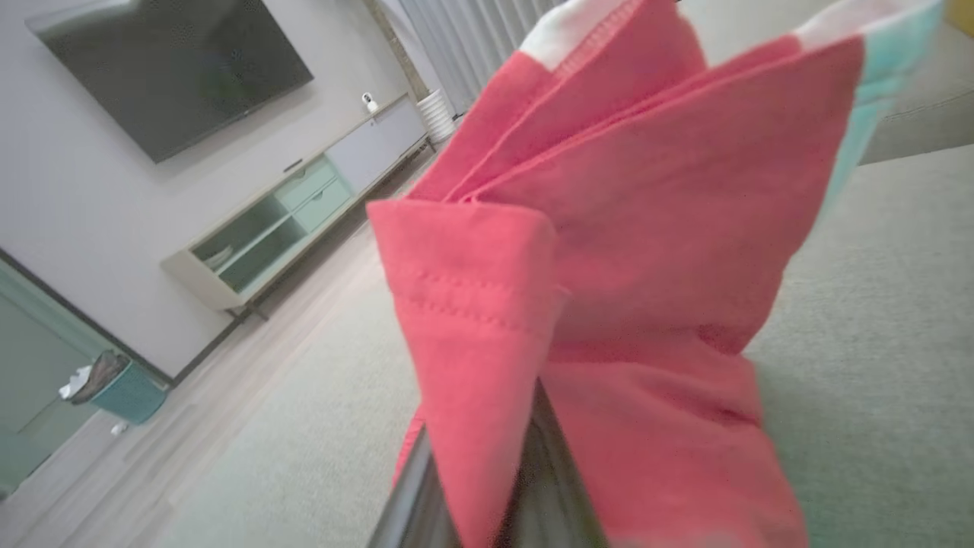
Give me the range from the camera to the wall-mounted television. I need it in metres. Round it.
The wall-mounted television sits about 1.9m away.

i need the depth for the teal bin
I need it in metres. Round it.
It's 1.7m away.

What distance is the low sideboard from the camera at (metres)? Round it.
About 2.1m from the camera.

Wider than 0.12m? I mean the teal bin. Write 1 for yes and 0 for no.
1

